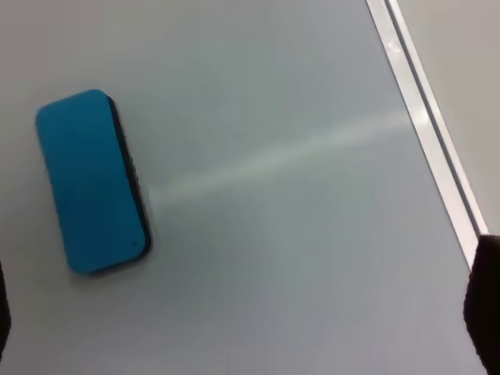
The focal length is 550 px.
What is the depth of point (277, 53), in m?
0.38
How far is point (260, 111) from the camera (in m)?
0.37
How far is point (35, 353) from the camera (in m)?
0.36
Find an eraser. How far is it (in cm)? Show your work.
Location: (92, 181)
Edge pixels: (71, 96), (114, 267)
Size in the image = sqrt((114 - 71)**2 + (267 - 96)**2) = 176 px
Real size ~ 12.5 cm
Depth = focal length * real size / size in the image = 550 * 12.5 / 176 = 39.1 cm
